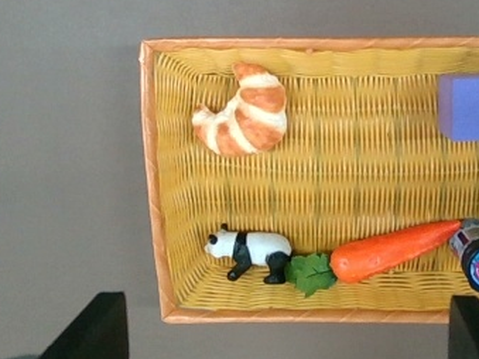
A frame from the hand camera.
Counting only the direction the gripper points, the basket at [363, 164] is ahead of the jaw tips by 0.425 m.
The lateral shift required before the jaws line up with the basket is 0.054 m right.
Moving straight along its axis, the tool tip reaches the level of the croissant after 0.377 m.
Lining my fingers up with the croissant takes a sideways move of 0.061 m left.
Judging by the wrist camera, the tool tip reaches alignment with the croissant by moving up.
